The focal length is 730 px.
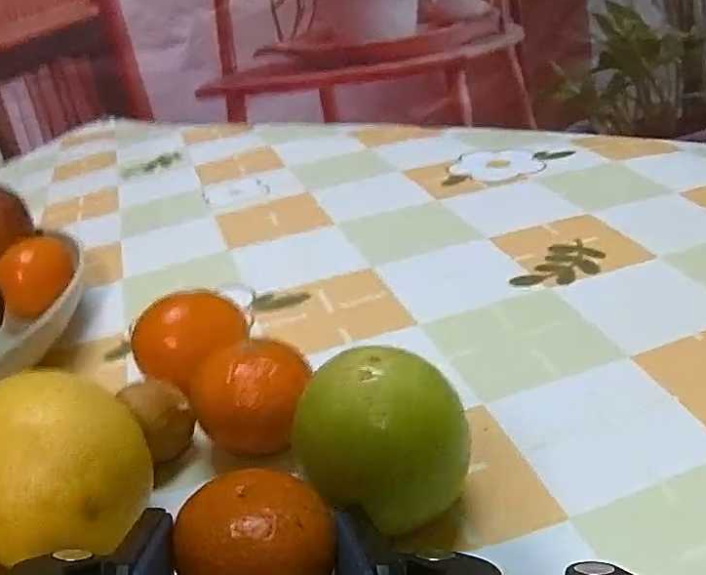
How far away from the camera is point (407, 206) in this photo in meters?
0.377

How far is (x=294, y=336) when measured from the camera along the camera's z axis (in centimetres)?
28.1

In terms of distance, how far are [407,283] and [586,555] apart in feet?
0.514

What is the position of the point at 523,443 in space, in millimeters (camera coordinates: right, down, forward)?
(51, 45, 207)

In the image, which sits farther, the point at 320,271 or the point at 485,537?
the point at 320,271

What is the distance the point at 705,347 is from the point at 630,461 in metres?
0.066

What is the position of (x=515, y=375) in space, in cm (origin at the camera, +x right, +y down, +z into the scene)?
(5.4, 2.8, 23.6)

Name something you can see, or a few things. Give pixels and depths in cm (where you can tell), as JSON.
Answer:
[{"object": "green apple", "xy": [381, 441], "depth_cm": 16.3}, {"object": "kiwi", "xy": [159, 417]}, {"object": "mandarin", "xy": [254, 544], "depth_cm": 12.5}, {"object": "lemon", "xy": [50, 466], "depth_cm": 15.9}]

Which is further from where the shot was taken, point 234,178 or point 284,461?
point 234,178

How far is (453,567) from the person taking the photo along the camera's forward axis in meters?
0.095

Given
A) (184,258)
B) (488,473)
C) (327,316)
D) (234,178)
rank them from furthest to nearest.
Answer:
1. (234,178)
2. (184,258)
3. (327,316)
4. (488,473)

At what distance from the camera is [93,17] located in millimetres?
838

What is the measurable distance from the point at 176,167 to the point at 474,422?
35.6cm

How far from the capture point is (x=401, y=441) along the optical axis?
16.3cm

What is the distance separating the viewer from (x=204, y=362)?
9.34 inches

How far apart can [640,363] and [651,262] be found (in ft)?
0.247

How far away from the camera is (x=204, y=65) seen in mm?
909

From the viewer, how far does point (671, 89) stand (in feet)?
3.517
